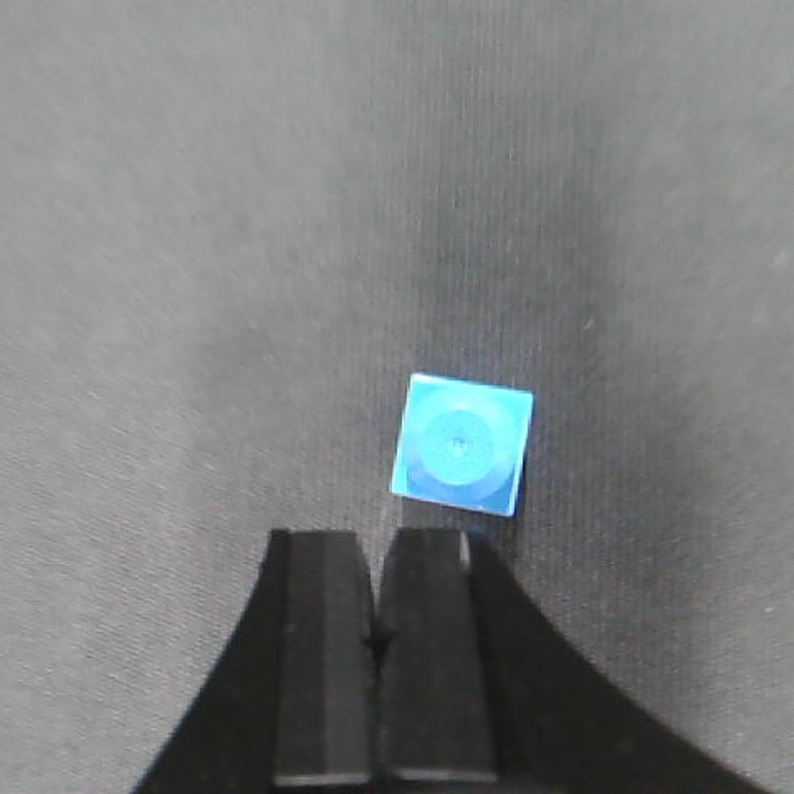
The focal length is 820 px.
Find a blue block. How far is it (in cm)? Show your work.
Position in the image: (462, 442)
Edge pixels: (451, 504), (473, 382)
Size in the image = √((473 − 451)² + (504 − 382)²) = 124 px
True size ≈ 3.2 cm
Distance from the camera = focal length × true size ÷ size in the image = 820 × 3.2 ÷ 124 = 21.2 cm
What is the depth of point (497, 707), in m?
0.08
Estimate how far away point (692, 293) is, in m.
0.23
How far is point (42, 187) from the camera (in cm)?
26.0
